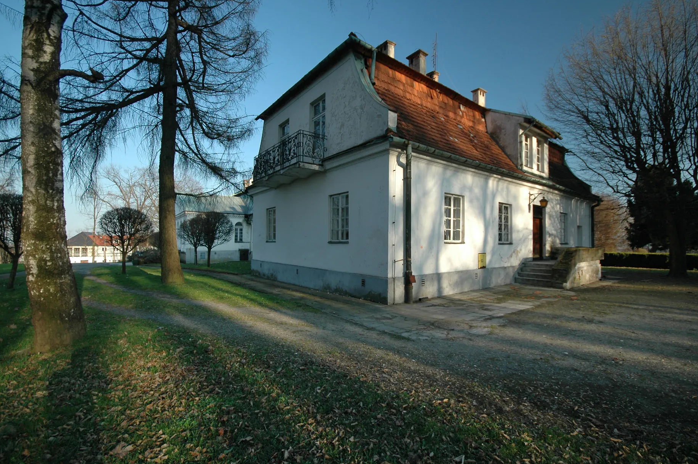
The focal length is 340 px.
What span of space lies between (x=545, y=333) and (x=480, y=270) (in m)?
5.47

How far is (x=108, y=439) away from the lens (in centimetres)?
267

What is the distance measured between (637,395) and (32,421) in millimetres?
5742

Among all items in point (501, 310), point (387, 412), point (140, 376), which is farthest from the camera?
point (501, 310)

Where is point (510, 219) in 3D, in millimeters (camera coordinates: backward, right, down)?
(-13053, 6191, -502)

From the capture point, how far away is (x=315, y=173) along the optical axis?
1177 centimetres

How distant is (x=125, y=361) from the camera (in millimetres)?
4147

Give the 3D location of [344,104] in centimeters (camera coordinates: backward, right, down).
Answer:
(-1062, -13, -396)

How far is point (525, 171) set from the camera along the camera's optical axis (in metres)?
13.9

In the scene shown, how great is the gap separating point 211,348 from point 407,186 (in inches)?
244

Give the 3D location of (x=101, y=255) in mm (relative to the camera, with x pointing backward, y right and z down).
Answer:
(-63661, -45286, 4233)

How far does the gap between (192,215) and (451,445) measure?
107ft

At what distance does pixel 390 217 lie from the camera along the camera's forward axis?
8932 mm

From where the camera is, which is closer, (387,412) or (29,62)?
(387,412)

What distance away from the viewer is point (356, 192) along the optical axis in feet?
32.6

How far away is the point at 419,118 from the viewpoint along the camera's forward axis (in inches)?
425

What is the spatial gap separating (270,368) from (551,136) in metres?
16.6

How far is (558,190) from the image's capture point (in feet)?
51.5

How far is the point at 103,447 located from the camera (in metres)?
2.57

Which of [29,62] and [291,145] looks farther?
[291,145]

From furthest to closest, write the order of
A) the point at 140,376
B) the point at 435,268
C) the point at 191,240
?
the point at 191,240 → the point at 435,268 → the point at 140,376

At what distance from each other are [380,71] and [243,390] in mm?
9917
